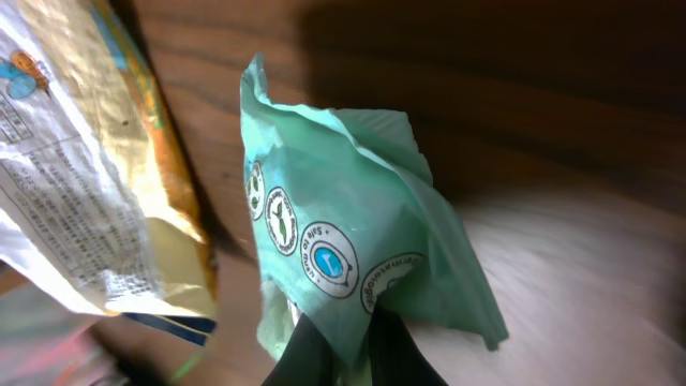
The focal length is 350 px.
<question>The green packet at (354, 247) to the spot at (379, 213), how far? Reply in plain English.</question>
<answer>Taking depth into account, the green packet at (354, 247) and the spot at (379, 213) are 0.8 centimeters apart.</answer>
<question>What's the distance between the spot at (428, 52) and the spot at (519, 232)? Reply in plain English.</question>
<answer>The spot at (519, 232) lies at a distance from the spot at (428, 52) of about 5.1 centimeters.</answer>
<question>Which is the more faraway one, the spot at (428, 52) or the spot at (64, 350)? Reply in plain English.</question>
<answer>From the camera's viewpoint, the farther of the spot at (428, 52) and the spot at (64, 350) is the spot at (64, 350).</answer>
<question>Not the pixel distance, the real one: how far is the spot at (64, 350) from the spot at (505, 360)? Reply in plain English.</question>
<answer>The segment joining the spot at (64, 350) and the spot at (505, 360) has a length of 111.0 centimeters.</answer>
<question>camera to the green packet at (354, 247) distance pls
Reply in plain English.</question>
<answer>Relative to the camera, the green packet at (354, 247) sits at a depth of 6.7 centimeters.</answer>
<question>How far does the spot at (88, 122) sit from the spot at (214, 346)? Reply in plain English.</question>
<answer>distance from the spot at (214, 346) to the spot at (88, 122) is roughly 19.7 centimeters</answer>
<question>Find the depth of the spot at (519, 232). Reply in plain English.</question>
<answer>The spot at (519, 232) lies at roughly 8.9 centimeters from the camera.</answer>
